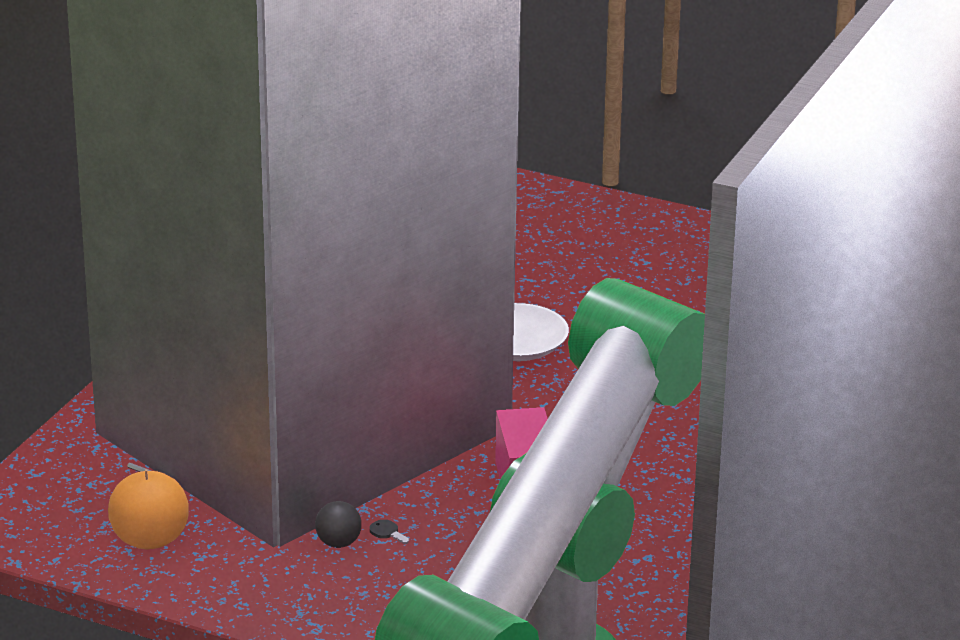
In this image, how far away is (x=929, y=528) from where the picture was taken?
306.8 centimetres

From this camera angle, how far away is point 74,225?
4.717 meters

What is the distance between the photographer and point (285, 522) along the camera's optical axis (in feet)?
8.882

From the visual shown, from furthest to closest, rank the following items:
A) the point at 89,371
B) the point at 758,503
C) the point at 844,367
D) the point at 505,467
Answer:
1. the point at 89,371
2. the point at 505,467
3. the point at 844,367
4. the point at 758,503

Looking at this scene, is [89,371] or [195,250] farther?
[89,371]

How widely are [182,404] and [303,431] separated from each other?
0.460 feet

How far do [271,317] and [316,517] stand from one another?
224mm

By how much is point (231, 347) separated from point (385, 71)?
0.978 feet

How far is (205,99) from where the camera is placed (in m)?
2.536

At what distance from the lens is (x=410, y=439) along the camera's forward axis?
9.163 feet

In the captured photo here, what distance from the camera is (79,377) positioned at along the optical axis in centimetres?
430.3

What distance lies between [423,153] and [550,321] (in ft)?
1.494

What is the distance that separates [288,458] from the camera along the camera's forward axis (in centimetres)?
267.5

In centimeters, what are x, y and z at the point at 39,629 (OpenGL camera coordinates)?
(-57.9, -40.7, -375.6)

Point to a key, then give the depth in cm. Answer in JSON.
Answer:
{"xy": [386, 530], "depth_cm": 273.4}

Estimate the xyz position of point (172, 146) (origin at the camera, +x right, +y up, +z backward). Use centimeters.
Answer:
(-28.0, 15.8, -260.1)

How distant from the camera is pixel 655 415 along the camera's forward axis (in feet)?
9.596

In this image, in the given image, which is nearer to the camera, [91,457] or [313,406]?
[313,406]
